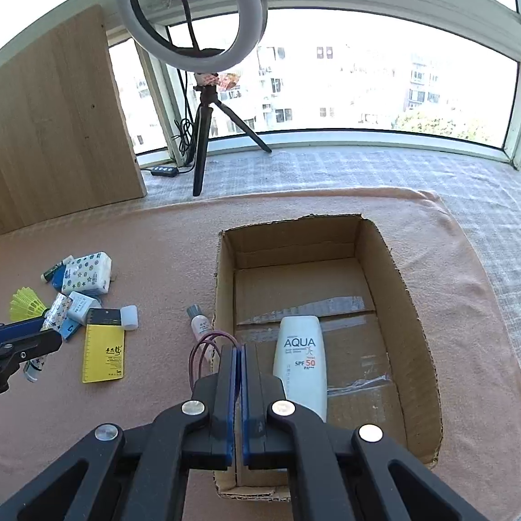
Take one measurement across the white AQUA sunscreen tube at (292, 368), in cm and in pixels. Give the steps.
Real size ≈ 4.6 cm
Endpoints: (272, 370), (326, 367)
Size in the image = √((326 − 272)² + (370 − 367)²) = 54 px
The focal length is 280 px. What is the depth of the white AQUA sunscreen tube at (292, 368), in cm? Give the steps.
Distance = focal length × real size / size in the image = 280 × 4.6 / 54 = 23.9 cm
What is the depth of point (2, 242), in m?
0.561
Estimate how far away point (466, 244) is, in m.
0.303
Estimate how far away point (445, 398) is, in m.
0.203
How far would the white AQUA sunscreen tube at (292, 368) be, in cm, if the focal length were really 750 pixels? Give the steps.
Distance = focal length × real size / size in the image = 750 × 4.6 / 54 = 63.9 cm
